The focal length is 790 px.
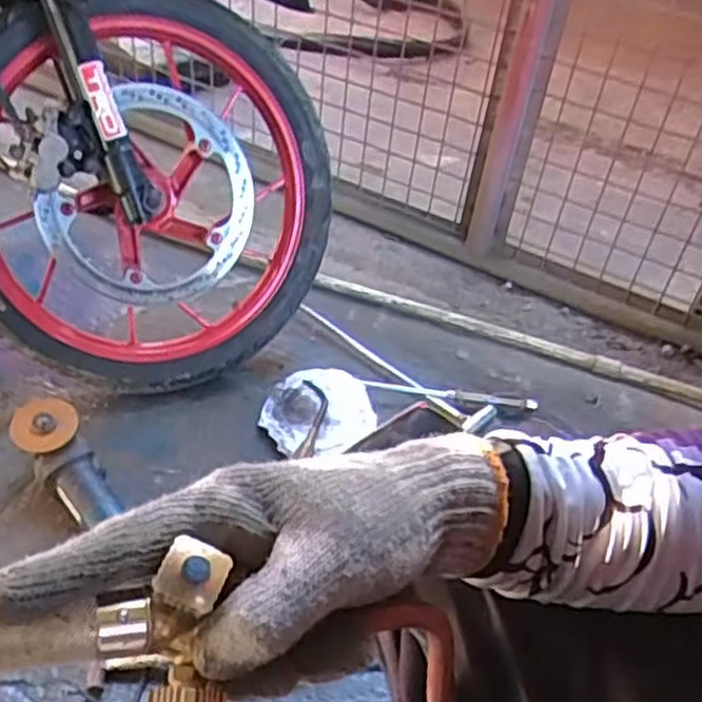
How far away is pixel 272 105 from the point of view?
1.140m

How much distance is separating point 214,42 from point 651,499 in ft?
2.940

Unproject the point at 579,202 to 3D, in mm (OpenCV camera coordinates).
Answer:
(405, -260, 1448)

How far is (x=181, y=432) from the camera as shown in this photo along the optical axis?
114.5cm

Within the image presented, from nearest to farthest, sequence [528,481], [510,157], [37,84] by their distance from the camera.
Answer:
[528,481] < [510,157] < [37,84]

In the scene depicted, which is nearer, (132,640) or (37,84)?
(132,640)

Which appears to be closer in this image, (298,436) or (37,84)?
(298,436)

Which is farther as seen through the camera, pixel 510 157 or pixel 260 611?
pixel 510 157

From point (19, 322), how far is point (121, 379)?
0.163 metres

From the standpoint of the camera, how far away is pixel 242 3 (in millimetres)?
1472

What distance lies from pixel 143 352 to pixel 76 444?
20.8 cm

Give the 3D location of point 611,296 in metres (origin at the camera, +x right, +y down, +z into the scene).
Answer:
(0.469, -0.095, 1.456)

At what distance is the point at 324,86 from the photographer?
154.9 centimetres

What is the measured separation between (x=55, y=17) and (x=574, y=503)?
35.27 inches

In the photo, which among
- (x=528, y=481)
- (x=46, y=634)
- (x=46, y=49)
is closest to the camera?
(x=46, y=634)

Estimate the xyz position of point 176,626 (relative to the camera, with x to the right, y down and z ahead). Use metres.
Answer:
(-0.066, 0.104, 0.289)

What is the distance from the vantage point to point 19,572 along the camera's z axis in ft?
0.853

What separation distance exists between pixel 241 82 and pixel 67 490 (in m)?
0.619

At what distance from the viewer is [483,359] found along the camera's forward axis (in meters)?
1.308

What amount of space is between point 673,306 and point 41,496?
3.573 ft

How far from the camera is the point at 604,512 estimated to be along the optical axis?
38.0 cm

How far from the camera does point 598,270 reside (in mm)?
1446

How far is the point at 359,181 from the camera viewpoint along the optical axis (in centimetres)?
162.2
